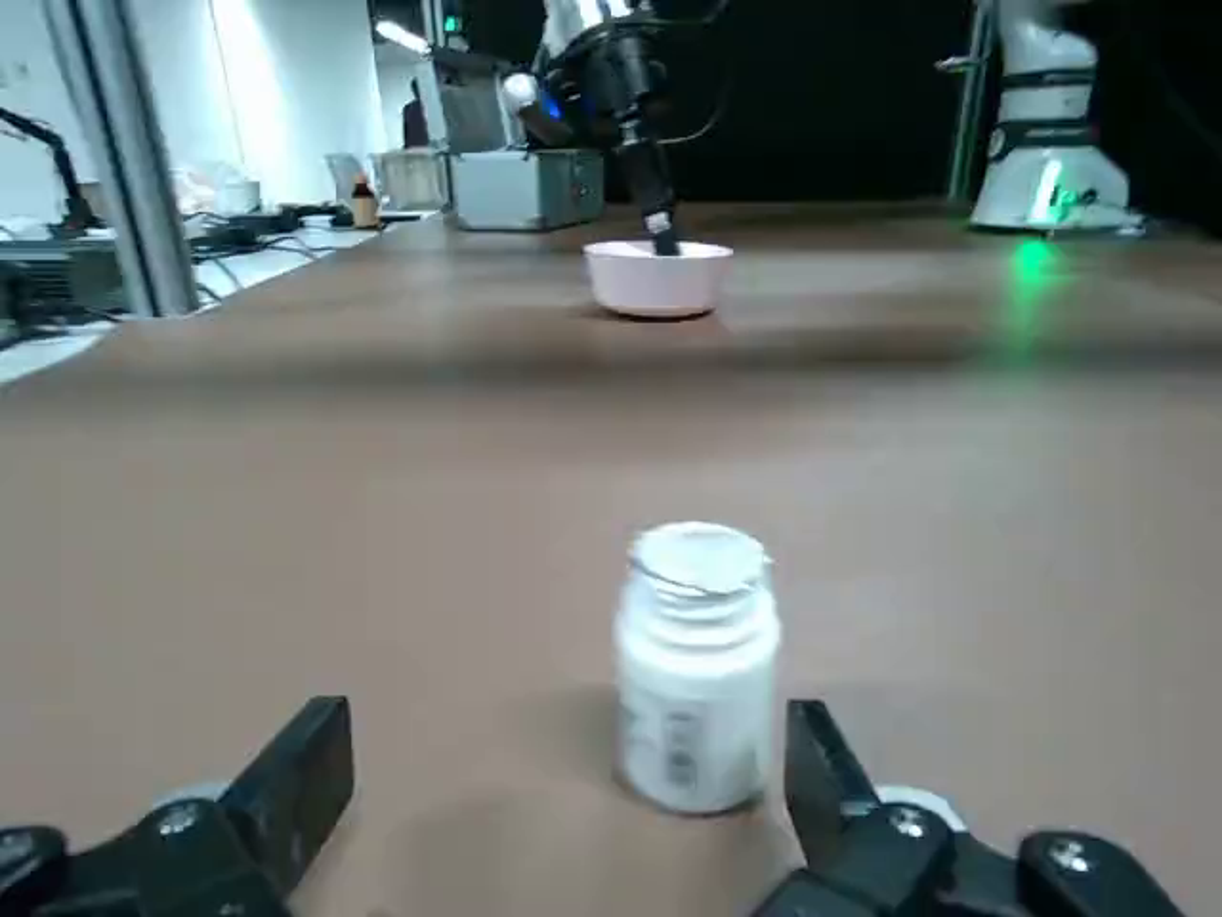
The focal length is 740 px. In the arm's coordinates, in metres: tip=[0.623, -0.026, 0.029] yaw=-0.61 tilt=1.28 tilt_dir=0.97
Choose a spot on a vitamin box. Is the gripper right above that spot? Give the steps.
Vitamin box: pixel (697, 669)
Where the gripper would land: (583, 794)
Gap right in the picture: about 0.025 m
Gap up in the picture: about -0.004 m
Picture right, in the arm's axes = (cos(yaw), sin(yaw)) = (cos(-0.61), sin(-0.61)) = (0.820, -0.573)
Picture up, in the arm's axes = (-sin(yaw), cos(yaw)) = (0.573, 0.820)
Move = gap right * picture right + gap up * picture up = 0.025 * (0.820, -0.573) + (-0.004) * (0.573, 0.820) = (0.018, -0.018) m
Target = tip + move = (0.623, -0.026) + (0.018, -0.018) = (0.641, -0.044) m
Distance to move = sqrt(0.018^2 + (-0.018)^2) = 0.025 m
Lined up (within 0.02 m)? 0.025 >= 0.02, so no
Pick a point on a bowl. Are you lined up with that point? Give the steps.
Bowl: pixel (659, 277)
Where the gripper would land: (583, 794)
Gap right in the picture: about 0.037 m
Gap up in the picture: about 0.444 m
Picture right, in the arm's axes = (cos(yaw), sin(yaw)) = (cos(-0.61), sin(-0.61)) = (0.820, -0.573)
Picture up, in the arm's axes = (-sin(yaw), cos(yaw)) = (0.573, 0.820)
Move = gap right * picture right + gap up * picture up = 0.037 * (0.820, -0.573) + 0.444 * (0.573, 0.820) = (0.285, 0.343) m
Target = tip + move = (0.623, -0.026) + (0.285, 0.343) = (0.908, 0.317) m
Distance to move = sqrt(0.285^2 + 0.343^2) = 0.446 m
Lined up (within 0.02 m)? 0.446 >= 0.02, so no
